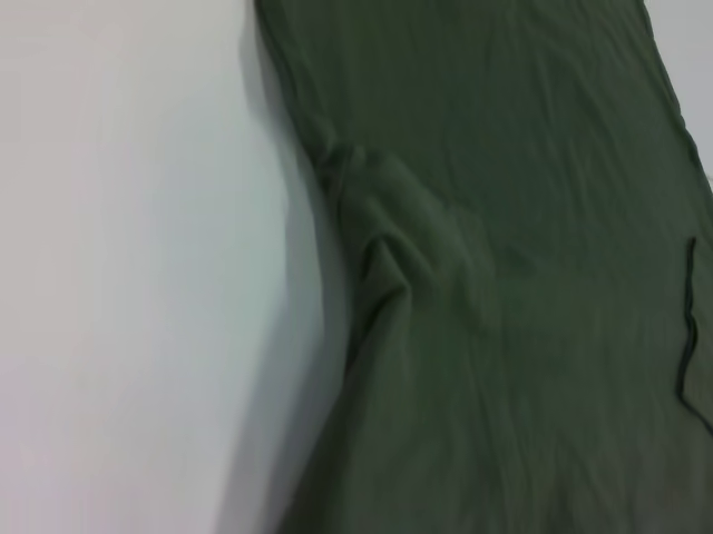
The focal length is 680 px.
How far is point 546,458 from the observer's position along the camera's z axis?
12.90 inches

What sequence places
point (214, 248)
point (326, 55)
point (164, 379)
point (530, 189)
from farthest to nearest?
point (530, 189), point (326, 55), point (214, 248), point (164, 379)

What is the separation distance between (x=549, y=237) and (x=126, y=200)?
0.861ft

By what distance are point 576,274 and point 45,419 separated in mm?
316

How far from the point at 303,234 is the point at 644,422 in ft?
0.813

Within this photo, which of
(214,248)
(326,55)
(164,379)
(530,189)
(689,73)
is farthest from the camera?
(689,73)

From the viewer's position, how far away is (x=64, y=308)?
0.207 m

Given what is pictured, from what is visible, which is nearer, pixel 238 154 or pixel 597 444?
pixel 238 154

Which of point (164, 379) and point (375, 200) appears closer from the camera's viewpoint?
point (164, 379)

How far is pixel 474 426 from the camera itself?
30.0 centimetres

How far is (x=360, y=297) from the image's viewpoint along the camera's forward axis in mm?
275

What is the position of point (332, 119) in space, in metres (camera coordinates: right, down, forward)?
(-0.008, -0.071, 0.318)

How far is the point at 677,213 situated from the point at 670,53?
0.253 m

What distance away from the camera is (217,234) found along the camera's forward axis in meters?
0.255

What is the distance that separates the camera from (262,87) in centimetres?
30.0

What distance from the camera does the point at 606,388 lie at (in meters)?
0.386

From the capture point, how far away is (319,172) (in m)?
0.294

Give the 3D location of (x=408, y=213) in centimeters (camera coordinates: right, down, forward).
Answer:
(2.6, -2.5, 29.2)

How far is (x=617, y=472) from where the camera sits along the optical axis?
14.40 inches

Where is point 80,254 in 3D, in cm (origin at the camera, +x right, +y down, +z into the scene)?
(-8.5, -0.5, 21.7)

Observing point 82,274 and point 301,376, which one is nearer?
point 82,274

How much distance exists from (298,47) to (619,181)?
29.4 cm

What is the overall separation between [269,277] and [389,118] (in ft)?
0.425
